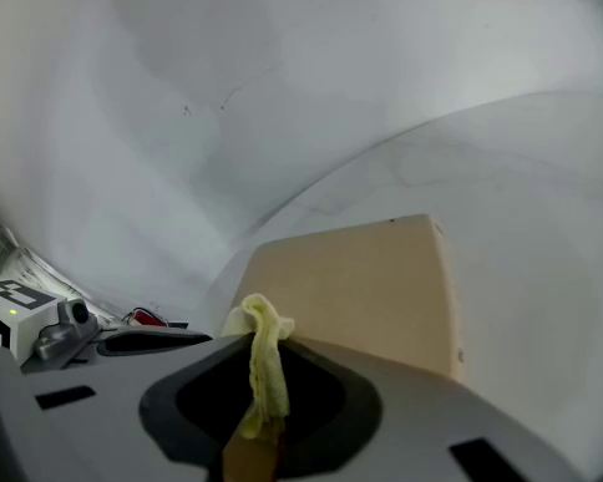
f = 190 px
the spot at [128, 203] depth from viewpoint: 39.8 cm
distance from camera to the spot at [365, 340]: 9.5 cm
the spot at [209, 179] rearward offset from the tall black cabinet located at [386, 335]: not in view
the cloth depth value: 8.7 cm
